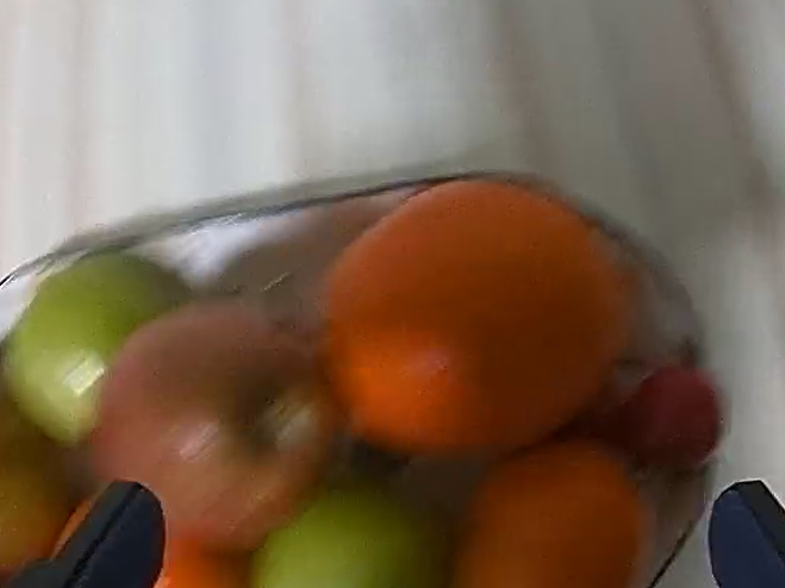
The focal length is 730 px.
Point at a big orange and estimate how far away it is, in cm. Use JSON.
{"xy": [477, 313], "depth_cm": 17.2}
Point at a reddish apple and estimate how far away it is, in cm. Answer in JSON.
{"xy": [209, 414], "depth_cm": 15.1}
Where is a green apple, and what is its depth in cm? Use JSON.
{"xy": [89, 337], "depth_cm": 19.6}
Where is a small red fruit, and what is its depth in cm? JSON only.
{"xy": [679, 414], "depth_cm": 19.4}
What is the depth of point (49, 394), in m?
0.20
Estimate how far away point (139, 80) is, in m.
0.27
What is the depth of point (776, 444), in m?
0.24
